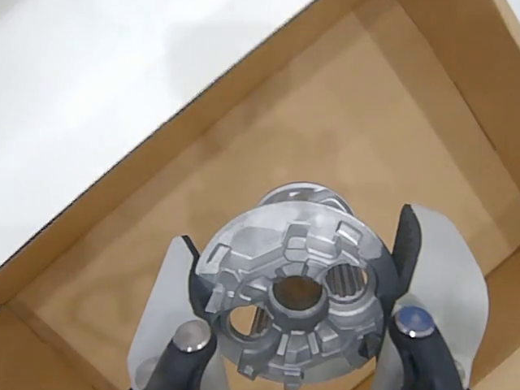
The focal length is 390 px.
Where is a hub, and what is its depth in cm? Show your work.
Pixel: (293, 298)
Edges: (241, 215), (353, 368)
Size in pixels = √((353 - 241)² + (368 - 215)²) = 190 px
True size ≈ 5.6 cm
Distance = focal length × true size / size in pixels = 390 × 5.6 / 190 = 11.5 cm
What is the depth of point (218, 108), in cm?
21.2
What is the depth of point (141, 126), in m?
0.230
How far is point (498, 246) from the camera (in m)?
0.285
